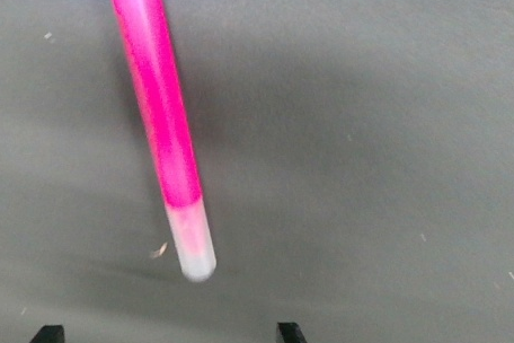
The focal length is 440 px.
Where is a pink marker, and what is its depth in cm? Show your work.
Pixel: (160, 105)
Edges: (139, 106), (182, 95)
Apparent size = √((182 - 139)² + (106 - 95)²) = 44 px
Real size ≈ 1.5 cm
Depth = focal length × real size / apparent size = 440 × 1.5 / 44 = 15.0 cm
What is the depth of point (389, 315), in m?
0.21
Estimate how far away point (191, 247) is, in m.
0.18
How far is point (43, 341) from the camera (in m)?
0.14
